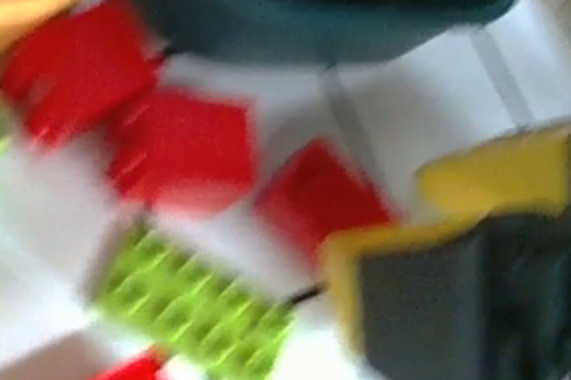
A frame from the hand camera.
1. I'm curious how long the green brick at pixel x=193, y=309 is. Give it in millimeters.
61 millimeters, roughly.
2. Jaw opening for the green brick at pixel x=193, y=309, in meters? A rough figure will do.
Close to 0.03 meters.
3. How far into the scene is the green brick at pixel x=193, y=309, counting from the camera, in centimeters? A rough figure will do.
I'd say 25 centimeters.
